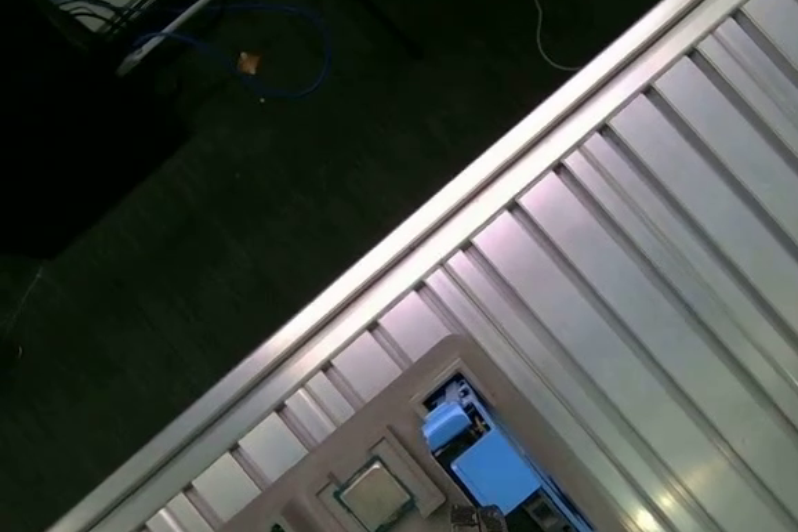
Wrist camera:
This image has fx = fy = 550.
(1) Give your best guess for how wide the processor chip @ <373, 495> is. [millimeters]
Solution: approximately 33 mm
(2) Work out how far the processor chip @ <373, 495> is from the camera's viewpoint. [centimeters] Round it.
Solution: approximately 33 cm
